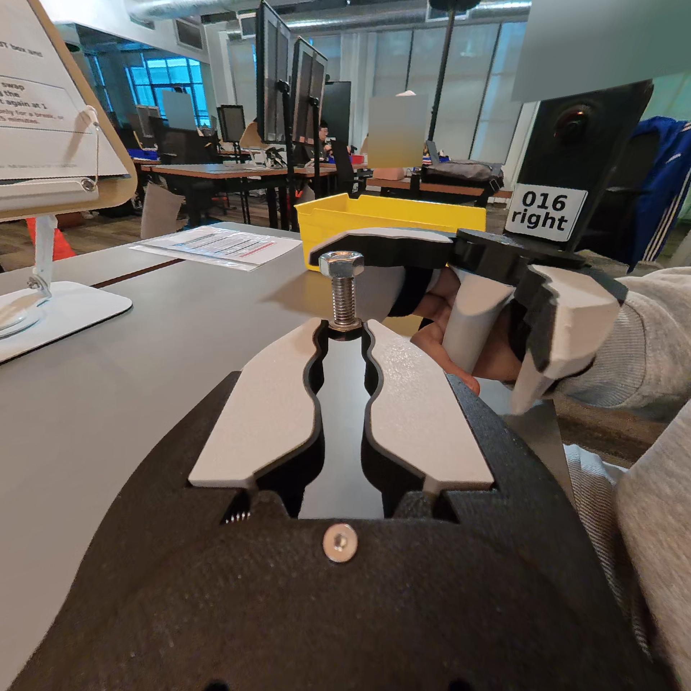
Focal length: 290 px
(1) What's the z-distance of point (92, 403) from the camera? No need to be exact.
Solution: Judging by eye, point (92, 403) is 24 cm from the camera.
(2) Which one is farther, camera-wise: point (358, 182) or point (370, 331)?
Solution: Given point (358, 182) and point (370, 331), the farther one from the lens is point (358, 182).
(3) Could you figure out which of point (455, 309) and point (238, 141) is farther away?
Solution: Seen from the camera, of point (455, 309) and point (238, 141) the further one is point (238, 141).
